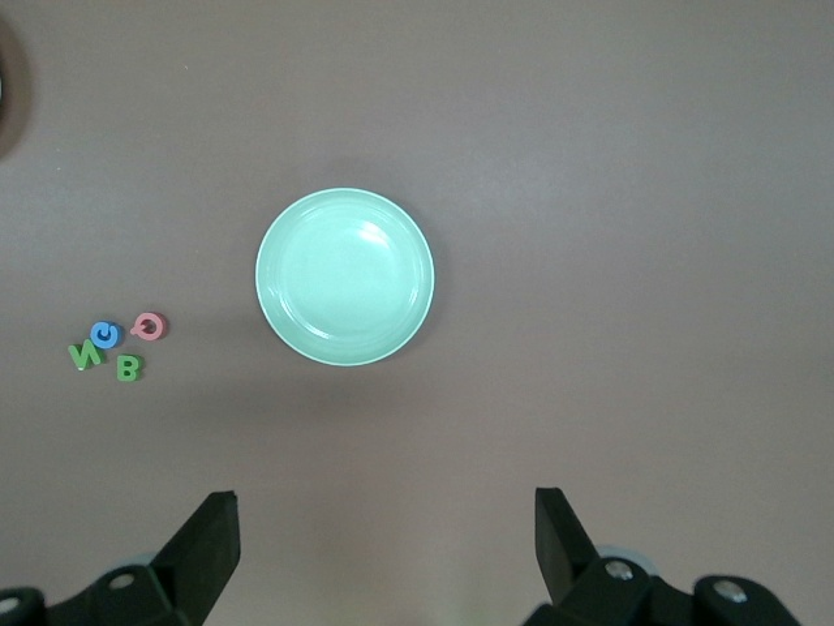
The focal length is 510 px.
<question>From where the fingers are now, what move reaches the green plate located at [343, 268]? Give all three directions. I need it in cm.</question>
<answer>7.3 centimeters to the left, then 6.5 centimeters up, then 42.9 centimeters forward</answer>
